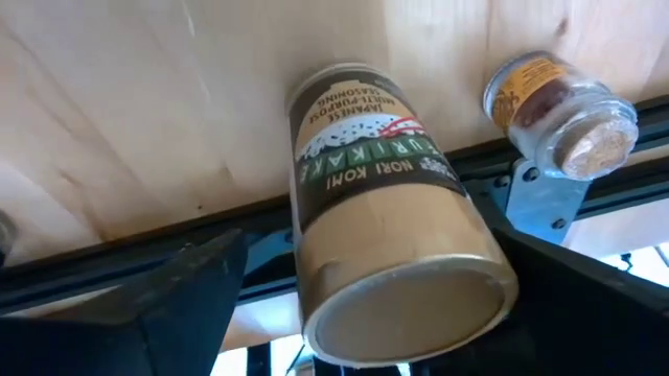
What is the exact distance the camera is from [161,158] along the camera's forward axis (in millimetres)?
173

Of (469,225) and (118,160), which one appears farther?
(118,160)

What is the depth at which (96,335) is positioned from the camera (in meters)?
0.048

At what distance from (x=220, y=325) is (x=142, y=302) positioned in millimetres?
32

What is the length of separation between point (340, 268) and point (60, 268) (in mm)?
213

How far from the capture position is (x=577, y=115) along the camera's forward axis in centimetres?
13.1

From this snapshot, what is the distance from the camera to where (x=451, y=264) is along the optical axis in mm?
76

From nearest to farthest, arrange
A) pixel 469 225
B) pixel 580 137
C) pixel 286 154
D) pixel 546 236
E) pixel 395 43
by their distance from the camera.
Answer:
pixel 469 225 → pixel 580 137 → pixel 395 43 → pixel 286 154 → pixel 546 236

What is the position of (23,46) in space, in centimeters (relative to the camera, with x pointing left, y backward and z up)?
(12.0, -13.1, 5.5)

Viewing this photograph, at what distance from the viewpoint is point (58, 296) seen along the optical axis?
0.695 ft

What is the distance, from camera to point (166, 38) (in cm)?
13.6

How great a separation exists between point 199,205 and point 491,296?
164mm

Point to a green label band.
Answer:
[366,179]

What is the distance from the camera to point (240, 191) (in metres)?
0.196

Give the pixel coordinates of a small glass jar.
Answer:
[554,110]

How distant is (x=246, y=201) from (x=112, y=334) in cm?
15.2

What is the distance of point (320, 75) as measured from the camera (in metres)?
0.149

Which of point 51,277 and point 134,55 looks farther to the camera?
point 51,277

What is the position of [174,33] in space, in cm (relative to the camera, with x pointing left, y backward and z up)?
(6.4, -13.5, 6.2)
